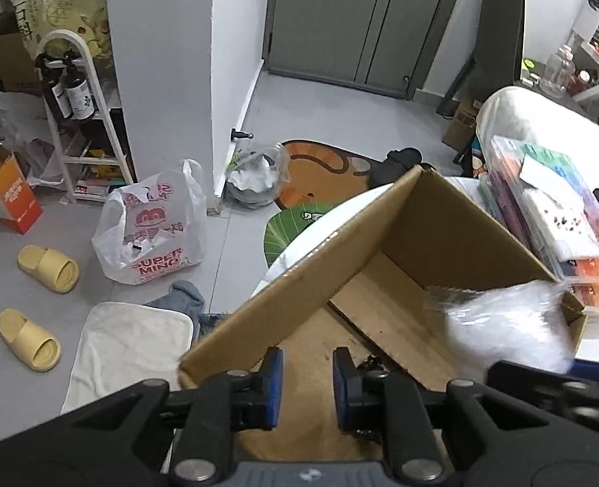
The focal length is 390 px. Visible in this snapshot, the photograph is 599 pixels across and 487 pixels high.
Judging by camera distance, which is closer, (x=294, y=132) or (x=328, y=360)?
(x=328, y=360)

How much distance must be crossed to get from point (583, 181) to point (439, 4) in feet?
4.637

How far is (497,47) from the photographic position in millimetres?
1223

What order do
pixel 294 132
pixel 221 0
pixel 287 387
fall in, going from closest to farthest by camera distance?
pixel 287 387 < pixel 221 0 < pixel 294 132

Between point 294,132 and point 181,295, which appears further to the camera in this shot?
point 294,132

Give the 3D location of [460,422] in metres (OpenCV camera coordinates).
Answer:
(0.037, 0.041, 0.078)

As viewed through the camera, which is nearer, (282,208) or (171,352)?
(171,352)

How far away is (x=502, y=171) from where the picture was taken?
356 millimetres

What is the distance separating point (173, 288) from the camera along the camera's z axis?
1.024m

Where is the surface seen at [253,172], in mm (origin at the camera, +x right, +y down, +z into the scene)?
(-142, -217, 1169)

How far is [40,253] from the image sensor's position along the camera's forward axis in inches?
37.81

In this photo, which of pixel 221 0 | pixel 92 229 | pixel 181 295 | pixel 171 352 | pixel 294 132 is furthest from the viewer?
pixel 294 132

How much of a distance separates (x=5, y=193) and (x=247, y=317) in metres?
1.147

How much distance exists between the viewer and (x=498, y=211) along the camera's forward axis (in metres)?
0.366

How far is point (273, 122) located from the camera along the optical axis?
1.526 metres

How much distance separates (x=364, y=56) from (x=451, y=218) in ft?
5.415

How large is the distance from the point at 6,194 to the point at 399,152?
138.5 centimetres

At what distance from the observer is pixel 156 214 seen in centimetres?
96.1

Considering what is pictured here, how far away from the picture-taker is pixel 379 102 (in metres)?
1.724

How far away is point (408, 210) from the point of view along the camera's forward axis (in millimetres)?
274

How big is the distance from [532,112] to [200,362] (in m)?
1.280

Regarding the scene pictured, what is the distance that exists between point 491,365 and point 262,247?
3.376 feet

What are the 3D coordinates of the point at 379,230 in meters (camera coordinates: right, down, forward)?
(0.056, -0.009, 0.266)
